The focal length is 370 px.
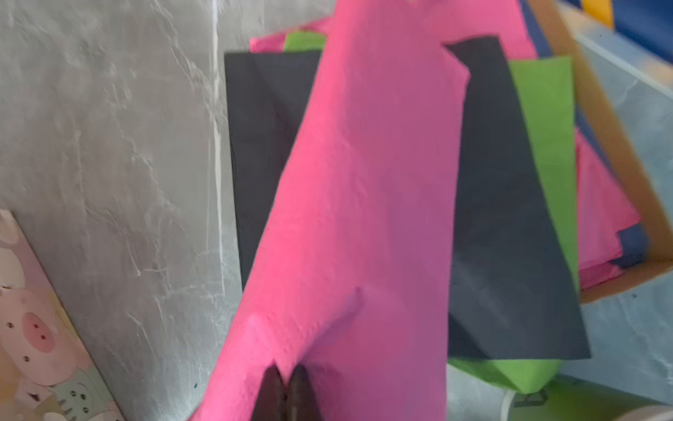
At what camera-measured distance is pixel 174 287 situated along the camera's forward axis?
27.4 centimetres

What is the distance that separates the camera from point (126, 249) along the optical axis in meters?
0.276

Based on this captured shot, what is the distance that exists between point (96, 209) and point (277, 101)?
0.177 meters

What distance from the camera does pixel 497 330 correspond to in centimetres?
23.3

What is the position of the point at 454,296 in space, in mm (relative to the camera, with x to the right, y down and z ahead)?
(68, 47, 236)

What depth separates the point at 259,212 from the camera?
0.685ft

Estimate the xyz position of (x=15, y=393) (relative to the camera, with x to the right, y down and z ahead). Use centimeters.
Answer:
(-18.1, 9.7, 19.2)

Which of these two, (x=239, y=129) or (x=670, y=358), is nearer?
(x=239, y=129)

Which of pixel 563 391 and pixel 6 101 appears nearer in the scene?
pixel 563 391

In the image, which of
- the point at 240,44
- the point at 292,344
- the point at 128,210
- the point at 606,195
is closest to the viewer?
the point at 292,344

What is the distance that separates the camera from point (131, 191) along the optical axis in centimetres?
28.1

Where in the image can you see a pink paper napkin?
(364, 198)

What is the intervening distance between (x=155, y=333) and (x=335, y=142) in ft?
0.745

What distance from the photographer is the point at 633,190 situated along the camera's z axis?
0.251m

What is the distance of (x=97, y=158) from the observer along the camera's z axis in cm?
28.3

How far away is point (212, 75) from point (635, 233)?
12.43 inches

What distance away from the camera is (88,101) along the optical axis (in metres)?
0.288

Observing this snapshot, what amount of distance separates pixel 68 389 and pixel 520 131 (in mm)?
336
